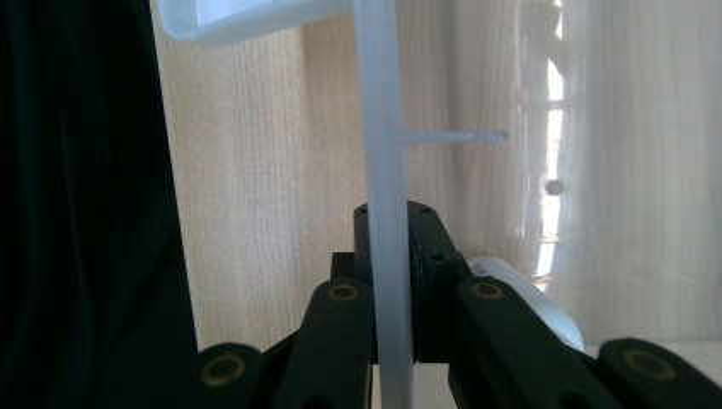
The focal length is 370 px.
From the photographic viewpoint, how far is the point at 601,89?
0.144m

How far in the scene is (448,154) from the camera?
0.149 m

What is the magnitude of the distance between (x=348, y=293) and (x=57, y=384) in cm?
23.7

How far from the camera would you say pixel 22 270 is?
16.8 centimetres

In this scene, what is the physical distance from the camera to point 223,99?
0.150 metres

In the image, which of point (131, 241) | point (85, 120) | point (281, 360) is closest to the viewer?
point (281, 360)

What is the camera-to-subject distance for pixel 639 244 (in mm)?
153

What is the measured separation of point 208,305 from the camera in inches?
6.41

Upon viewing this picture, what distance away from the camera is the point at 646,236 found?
152 mm

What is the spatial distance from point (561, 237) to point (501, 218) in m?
0.026

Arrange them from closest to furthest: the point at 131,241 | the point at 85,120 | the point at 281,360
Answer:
1. the point at 281,360
2. the point at 85,120
3. the point at 131,241

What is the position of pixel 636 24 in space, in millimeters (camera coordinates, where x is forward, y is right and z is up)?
(140, 105, 69)

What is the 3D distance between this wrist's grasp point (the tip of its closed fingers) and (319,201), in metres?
0.050

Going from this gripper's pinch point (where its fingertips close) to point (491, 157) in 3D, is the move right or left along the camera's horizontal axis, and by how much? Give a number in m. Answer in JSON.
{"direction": "right", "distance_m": 0.044}

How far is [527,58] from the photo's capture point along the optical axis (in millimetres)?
143

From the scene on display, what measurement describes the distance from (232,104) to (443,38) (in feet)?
0.288

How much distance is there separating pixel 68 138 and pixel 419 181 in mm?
160

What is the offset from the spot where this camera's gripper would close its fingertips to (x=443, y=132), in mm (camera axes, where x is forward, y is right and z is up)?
(35, 25, 38)

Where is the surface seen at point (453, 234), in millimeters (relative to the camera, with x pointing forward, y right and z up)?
(154, 39, -12)

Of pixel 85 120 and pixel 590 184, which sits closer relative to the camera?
pixel 590 184

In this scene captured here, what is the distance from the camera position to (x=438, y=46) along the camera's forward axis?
14.3cm

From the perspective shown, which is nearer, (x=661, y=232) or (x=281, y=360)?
(x=281, y=360)

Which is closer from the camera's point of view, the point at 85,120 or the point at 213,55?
the point at 213,55

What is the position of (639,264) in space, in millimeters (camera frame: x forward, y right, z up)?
(154, 118, -25)

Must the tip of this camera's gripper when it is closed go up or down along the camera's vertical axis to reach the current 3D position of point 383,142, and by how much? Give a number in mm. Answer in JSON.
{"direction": "up", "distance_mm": 19}

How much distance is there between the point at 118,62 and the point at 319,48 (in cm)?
10.8

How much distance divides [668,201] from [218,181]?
0.186 metres
